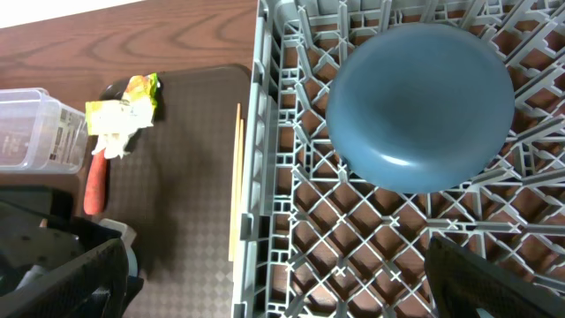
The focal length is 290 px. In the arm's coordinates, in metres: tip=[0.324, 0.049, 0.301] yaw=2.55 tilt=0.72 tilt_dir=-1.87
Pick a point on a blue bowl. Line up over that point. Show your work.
Blue bowl: pixel (420, 106)
Spot straight below the gripper: (337, 240)
Gap right in the image ≈ 0.095 m
Gap up in the image ≈ 0.133 m
Image right, in the arm's axes = (cos(yaw), sin(yaw)) = (cos(2.55), sin(2.55)) = (-0.830, 0.558)
Image up, in the arm's axes = (-sin(yaw), cos(yaw)) = (-0.558, -0.830)
Move = gap right · image right + gap up · image up = 0.095 · (-0.830, 0.558) + 0.133 · (-0.558, -0.830) = (-0.153, -0.057) m
Target = tip + move = (0.324, 0.049) + (-0.153, -0.057) = (0.171, -0.008) m
Length of the move = √((-0.153)² + (-0.057)²) = 0.163 m
Lined up to begin with (within 0.02 m)? 0.163 ≥ 0.02, so no
